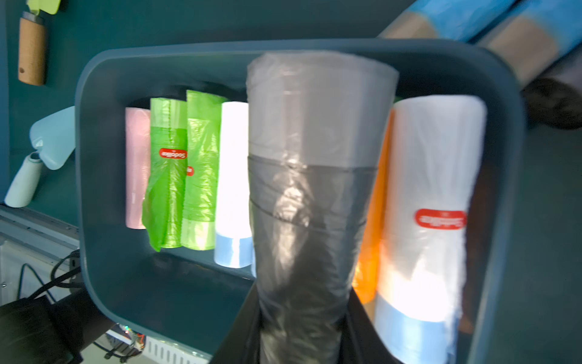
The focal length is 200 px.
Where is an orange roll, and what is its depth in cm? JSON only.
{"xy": [364, 282], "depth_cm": 13.6}
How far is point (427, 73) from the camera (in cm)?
14.4
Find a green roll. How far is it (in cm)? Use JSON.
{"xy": [164, 192], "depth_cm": 20.8}
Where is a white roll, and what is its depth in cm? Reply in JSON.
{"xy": [439, 124], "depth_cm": 11.2}
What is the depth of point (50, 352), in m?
0.211
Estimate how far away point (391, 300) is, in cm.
12.9
